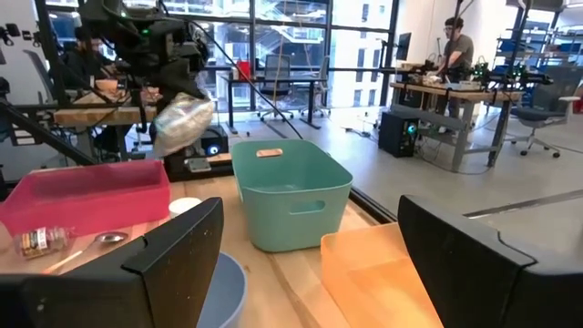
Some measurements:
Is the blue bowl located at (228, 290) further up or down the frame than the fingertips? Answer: In the frame, the blue bowl located at (228, 290) appears further down.
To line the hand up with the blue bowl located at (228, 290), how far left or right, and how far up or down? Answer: Just 8.5 cm to the left and 21.1 cm down.
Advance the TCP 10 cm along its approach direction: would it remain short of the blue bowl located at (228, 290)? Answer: Yep.
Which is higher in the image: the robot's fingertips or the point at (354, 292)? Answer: In the image, the robot's fingertips appear higher than the point at (354, 292).
